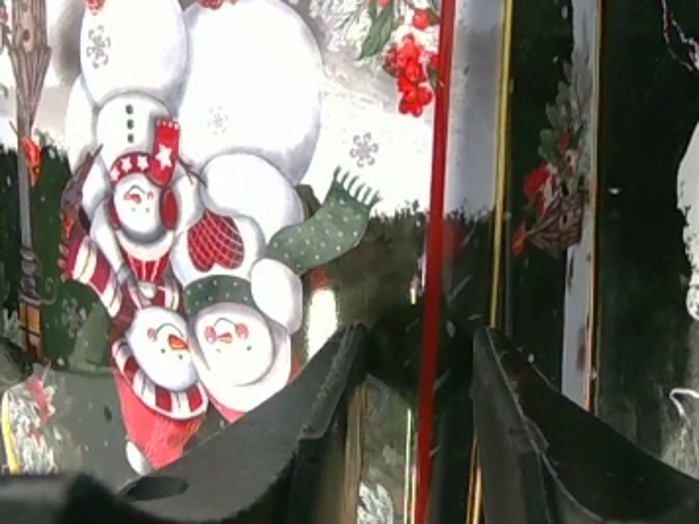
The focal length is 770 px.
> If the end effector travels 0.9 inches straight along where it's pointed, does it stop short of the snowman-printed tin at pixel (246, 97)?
yes
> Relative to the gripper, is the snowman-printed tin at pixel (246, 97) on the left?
yes
